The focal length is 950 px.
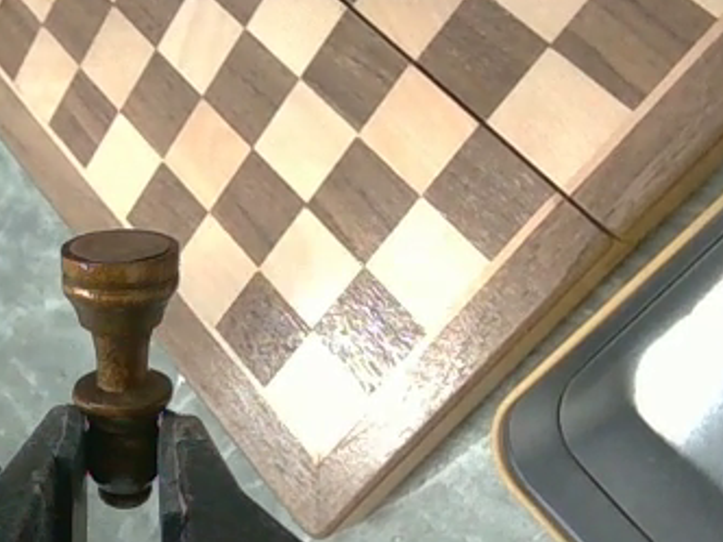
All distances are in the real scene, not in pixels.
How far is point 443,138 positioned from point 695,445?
11.5cm

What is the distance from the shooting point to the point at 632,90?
276 mm

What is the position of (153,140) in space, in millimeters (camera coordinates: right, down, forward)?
(-81, -51, 362)

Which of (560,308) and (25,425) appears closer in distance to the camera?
(560,308)

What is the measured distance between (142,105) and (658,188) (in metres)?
0.19

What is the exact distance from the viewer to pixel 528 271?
0.956ft

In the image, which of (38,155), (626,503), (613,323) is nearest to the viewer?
(613,323)

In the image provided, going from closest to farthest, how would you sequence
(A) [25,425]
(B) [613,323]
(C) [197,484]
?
(C) [197,484] → (B) [613,323] → (A) [25,425]

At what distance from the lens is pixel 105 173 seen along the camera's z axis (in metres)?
0.38

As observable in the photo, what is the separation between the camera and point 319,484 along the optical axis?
329mm

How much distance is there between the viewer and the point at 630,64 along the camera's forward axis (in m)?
0.28

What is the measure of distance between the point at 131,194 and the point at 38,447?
26.2 centimetres

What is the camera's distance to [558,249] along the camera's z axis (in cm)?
28.7

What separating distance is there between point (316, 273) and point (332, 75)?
0.07 meters

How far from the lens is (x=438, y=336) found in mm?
305

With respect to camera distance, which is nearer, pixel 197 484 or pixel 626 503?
pixel 197 484

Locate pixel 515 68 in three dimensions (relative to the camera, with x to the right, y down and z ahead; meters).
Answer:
(0.043, -0.059, 0.292)

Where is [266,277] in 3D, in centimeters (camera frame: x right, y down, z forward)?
(-3.4, 0.2, 33.7)

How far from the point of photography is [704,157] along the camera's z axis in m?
0.27

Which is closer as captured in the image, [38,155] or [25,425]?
[38,155]

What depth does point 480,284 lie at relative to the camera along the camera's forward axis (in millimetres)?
298

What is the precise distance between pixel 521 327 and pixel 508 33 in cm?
8.6

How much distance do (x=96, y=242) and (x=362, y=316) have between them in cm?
19.0
